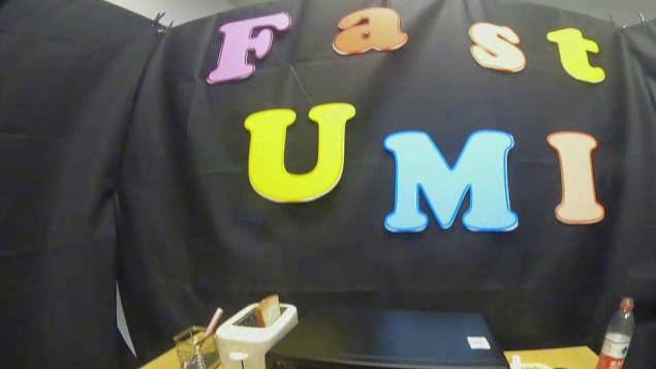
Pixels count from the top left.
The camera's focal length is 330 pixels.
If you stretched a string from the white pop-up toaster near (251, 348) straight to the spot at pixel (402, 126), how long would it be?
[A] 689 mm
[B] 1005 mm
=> A
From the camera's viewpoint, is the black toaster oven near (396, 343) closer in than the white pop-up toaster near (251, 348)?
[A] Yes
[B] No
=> A
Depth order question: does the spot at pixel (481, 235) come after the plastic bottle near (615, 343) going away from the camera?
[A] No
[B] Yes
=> B
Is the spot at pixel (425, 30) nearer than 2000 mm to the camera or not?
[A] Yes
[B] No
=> A
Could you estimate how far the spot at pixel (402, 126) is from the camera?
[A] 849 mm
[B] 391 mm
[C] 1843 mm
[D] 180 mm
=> A
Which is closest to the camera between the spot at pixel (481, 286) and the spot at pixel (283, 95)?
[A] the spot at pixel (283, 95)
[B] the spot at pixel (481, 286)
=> B
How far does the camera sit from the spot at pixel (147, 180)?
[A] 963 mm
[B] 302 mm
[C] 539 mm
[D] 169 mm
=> A
